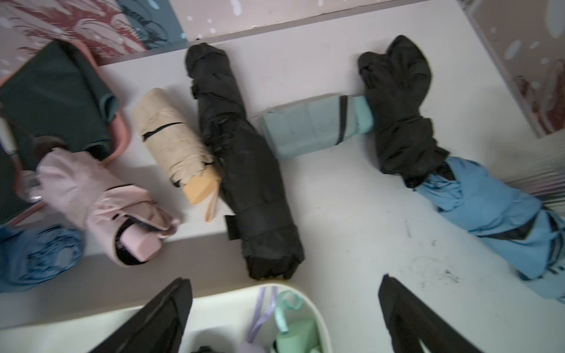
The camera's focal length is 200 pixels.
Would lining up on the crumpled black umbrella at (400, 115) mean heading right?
yes
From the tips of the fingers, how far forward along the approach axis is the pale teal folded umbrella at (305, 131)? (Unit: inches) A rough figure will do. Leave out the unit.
8
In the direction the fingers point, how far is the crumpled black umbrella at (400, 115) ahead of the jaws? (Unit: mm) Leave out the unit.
187
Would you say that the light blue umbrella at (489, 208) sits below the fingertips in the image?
no
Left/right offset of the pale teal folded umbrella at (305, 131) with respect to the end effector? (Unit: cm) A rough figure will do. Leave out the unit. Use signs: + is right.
+3
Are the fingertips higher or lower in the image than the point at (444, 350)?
higher
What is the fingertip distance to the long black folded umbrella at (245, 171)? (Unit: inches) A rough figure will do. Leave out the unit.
6
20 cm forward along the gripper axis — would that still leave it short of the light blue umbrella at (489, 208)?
no
